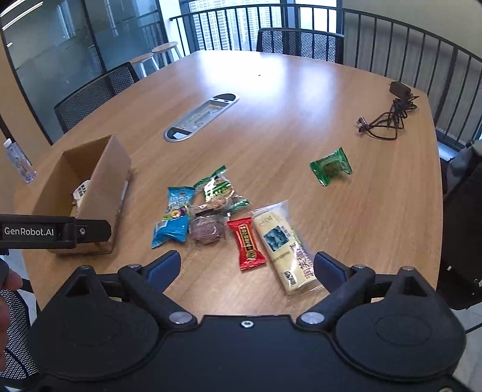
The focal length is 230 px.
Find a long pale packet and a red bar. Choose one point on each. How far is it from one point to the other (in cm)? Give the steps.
Long pale packet: pixel (283, 247), depth ~ 26.7 cm
Red bar: pixel (247, 244), depth ~ 28.8 cm
Difference across the image ~ 4.4 cm
Depth difference = 28.8 - 26.7 = 2.1 cm
Total distance = sqrt(difference across the image**2 + depth difference**2) = sqrt(4.4**2 + 2.1**2) = 4.9 cm
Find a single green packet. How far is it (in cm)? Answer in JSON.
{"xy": [331, 166], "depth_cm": 34.9}
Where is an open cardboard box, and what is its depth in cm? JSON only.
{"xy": [111, 175], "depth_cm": 33.1}
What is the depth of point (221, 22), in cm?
159.1
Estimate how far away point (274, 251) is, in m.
0.270
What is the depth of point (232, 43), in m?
1.721
